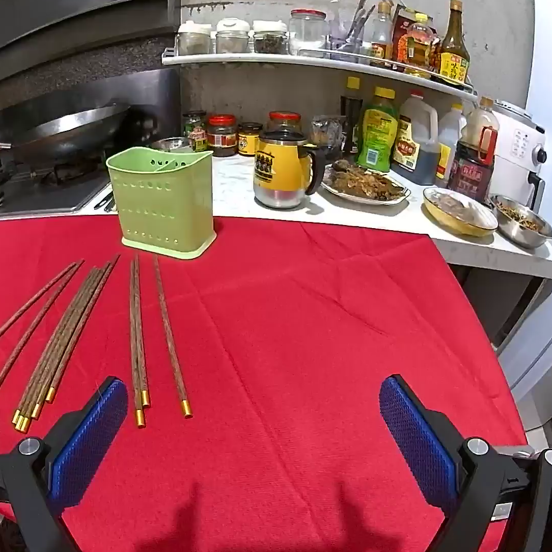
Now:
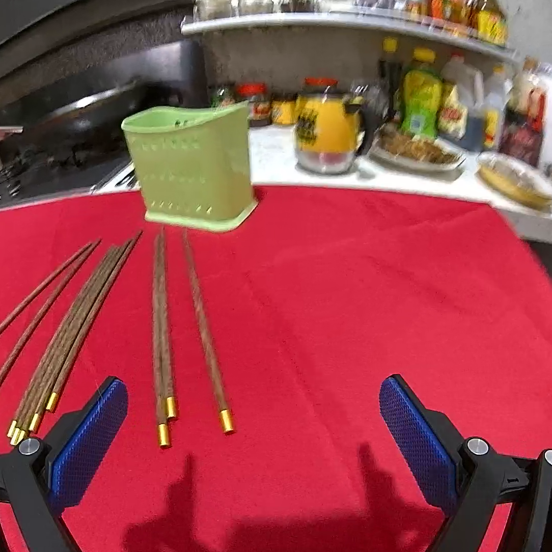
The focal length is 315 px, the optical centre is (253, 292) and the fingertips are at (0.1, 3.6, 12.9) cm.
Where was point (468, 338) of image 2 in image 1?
[385, 355]
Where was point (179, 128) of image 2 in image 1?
[154, 170]
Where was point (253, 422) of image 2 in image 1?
[206, 410]
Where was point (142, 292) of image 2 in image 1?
[121, 307]
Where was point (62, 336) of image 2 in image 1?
[56, 343]
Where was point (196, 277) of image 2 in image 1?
[164, 298]
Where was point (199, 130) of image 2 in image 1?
[171, 176]
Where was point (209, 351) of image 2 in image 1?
[174, 357]
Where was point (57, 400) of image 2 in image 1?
[54, 394]
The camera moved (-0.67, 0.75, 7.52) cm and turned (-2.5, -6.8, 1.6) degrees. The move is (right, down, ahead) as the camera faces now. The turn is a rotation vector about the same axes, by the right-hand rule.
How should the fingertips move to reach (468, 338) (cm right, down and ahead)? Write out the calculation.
In image 1: (385, 355)
Lens distortion: too large to triangulate
Depth by eye ≈ 21.9 cm
Right of the camera ≈ 18.2 cm
Down from the camera ≈ 3.9 cm
Offset = (right, down, depth) − fingertips = (18.2, 3.9, 21.9) − (0.1, 3.6, 12.9) = (18.1, 0.3, 9.0) cm
Would the fingertips close on that exact spot? no
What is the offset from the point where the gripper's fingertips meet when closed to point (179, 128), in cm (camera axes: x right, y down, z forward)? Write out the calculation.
In image 1: (154, 170)
Lens distortion: too large to triangulate
Depth by eye ≈ 28.1 cm
Right of the camera ≈ -7.5 cm
Down from the camera ≈ -16.7 cm
Offset = (right, down, depth) − fingertips = (-7.5, -16.7, 28.1) − (0.1, 3.6, 12.9) = (-7.6, -20.3, 15.2) cm
Would the fingertips close on that exact spot? no
